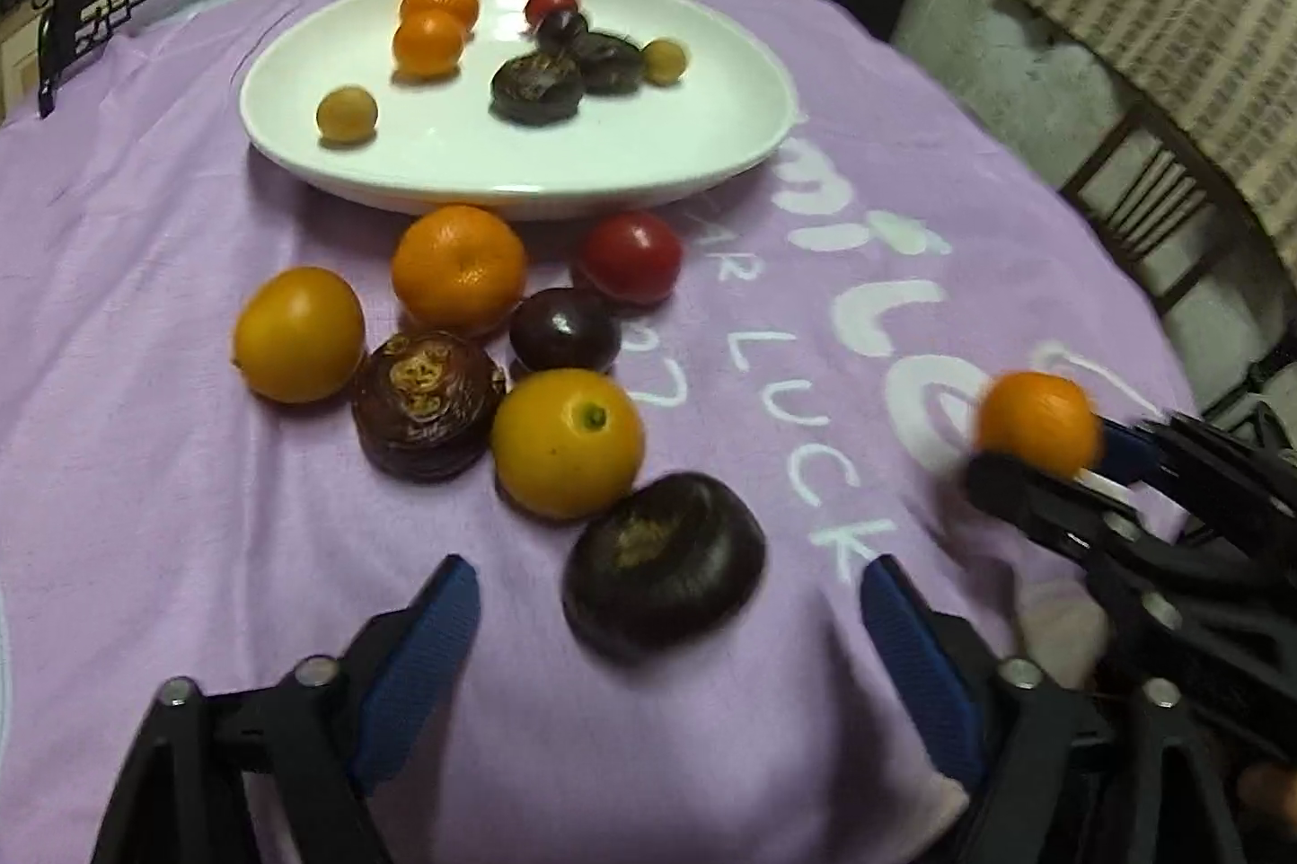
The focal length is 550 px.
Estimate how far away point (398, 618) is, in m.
0.084
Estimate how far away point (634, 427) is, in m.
0.122
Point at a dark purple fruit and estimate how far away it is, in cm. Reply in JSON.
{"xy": [665, 563], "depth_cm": 10.5}
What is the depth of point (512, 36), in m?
0.254
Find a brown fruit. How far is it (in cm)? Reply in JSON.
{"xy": [426, 415], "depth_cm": 12.0}
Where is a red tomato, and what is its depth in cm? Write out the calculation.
Pixel: (628, 257)
Opposite edges: (582, 236), (676, 280)
Span in pixels = sqrt((676 - 582)^2 + (280 - 236)^2) = 104 px
Real span: about 3.2 cm
Depth = focal length * real span / span in pixels = 550 * 3.2 / 104 = 16.9 cm
